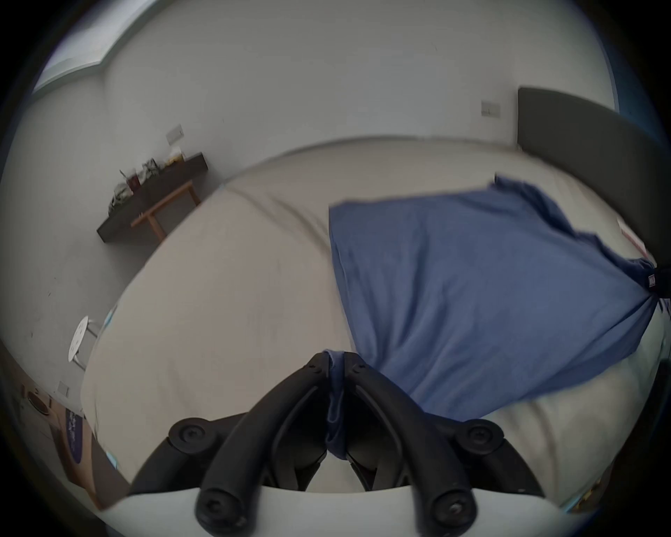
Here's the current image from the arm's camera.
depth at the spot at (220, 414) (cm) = 15.2
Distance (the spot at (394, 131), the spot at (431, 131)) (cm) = 24.6
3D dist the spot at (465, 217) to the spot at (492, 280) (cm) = 14.4
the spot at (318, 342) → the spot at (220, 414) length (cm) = 14.0
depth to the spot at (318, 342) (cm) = 20.2
